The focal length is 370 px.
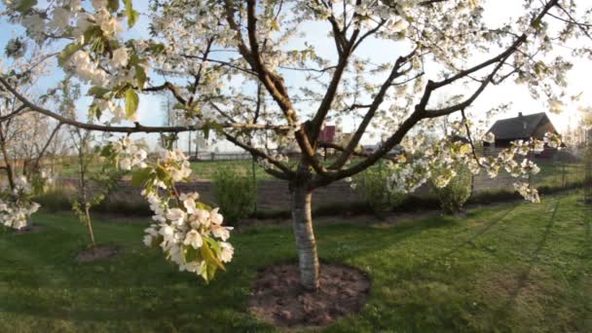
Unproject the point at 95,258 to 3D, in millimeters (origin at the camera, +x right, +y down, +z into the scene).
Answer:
(-3464, 1593, 6473)

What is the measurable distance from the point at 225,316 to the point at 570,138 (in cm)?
2433

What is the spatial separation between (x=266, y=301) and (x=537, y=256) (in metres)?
4.13

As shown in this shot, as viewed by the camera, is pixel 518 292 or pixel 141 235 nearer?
pixel 518 292

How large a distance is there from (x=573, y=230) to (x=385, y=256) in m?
3.97

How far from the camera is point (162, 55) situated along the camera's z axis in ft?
11.8

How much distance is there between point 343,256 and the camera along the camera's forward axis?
5.86 meters

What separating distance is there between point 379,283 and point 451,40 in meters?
3.08

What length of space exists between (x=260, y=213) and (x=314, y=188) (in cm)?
530

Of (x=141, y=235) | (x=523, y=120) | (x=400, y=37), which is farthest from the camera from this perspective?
(x=523, y=120)

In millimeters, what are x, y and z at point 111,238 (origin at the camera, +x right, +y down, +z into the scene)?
(-3822, 1483, 7746)

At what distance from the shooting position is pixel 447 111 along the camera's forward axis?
3.27 m

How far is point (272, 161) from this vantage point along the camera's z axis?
3.76 meters

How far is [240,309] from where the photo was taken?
4.35 m

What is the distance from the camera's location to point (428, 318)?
4039 millimetres

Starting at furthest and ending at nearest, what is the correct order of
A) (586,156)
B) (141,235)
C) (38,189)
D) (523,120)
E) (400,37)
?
(523,120) → (586,156) → (141,235) → (400,37) → (38,189)

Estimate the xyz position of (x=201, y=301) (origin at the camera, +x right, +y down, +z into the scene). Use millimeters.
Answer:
(-1166, 1657, 4594)

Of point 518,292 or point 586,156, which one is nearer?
point 518,292

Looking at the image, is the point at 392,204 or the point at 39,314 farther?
the point at 392,204

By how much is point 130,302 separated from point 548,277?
5420 mm

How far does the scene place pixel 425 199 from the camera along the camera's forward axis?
9438 mm

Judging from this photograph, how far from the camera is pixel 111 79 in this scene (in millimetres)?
1389

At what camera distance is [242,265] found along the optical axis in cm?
560
